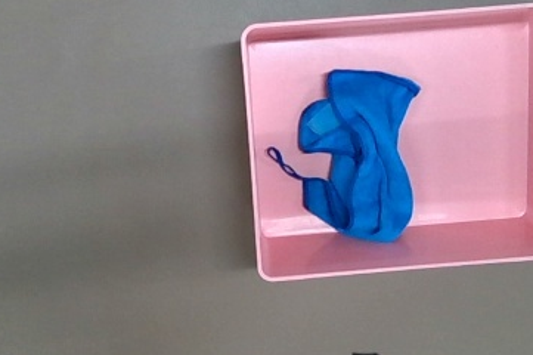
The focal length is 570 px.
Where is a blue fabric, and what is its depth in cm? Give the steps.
Pixel: (366, 195)
Endpoints: (338, 230), (346, 69)
Size in pixels = √((346 - 338)² + (230 - 69)²) = 161 px
Real size ≈ 16.9 cm
Depth = focal length · real size / size in pixels = 570 · 16.9 / 161 = 59.8 cm
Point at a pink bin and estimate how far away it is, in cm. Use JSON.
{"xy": [498, 132], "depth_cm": 61.8}
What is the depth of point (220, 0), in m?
0.595
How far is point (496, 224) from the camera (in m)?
0.629
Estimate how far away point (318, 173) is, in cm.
62.4
